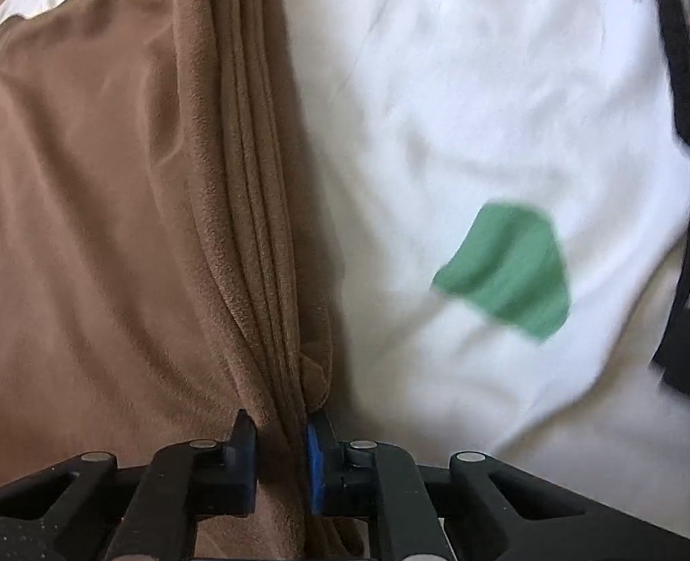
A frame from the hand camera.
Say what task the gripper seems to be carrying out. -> The gripper seems to be grasping and folding or moving a piece of brown cloth.
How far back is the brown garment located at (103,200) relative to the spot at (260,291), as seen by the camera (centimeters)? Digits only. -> 4.9
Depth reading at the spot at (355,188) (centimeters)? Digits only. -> 20.6
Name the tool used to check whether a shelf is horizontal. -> A spirit level
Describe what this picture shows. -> A black two-fingered gripper pinches a bunched fold of brown fabric, next to white fabric with a green shape on it and some black strips at the right edge.
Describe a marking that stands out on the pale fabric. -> The white fabric has a solid green patch with rounded corners on it.
